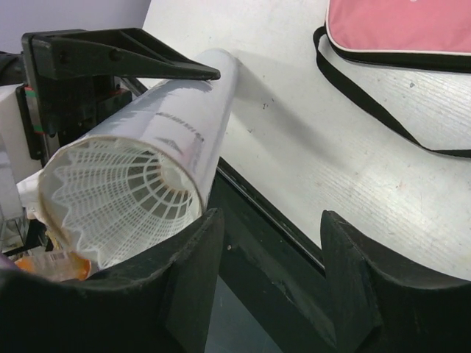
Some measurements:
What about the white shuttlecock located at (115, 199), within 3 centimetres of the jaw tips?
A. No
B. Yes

A. No

